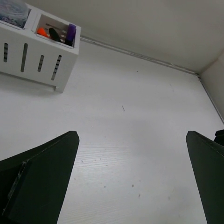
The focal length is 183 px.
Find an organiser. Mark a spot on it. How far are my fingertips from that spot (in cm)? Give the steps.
Where the fingertips would meet: pixel (131, 134), depth ≈ 14.9 cm
Organiser: pixel (30, 53), depth ≈ 35.9 cm
Ahead = object depth - fingertip depth = 35.9 - 14.9 = 21.0 cm
Right of the fingertips ≈ -21.0 cm
Down from the fingertips ≈ -13.7 cm
Distance = √(ahead² + right² + down²) = √(21.0² + (-21.0)² + (-13.7)²) = 32.7 cm
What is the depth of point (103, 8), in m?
0.580
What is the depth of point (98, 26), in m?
0.632
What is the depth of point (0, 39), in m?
0.325
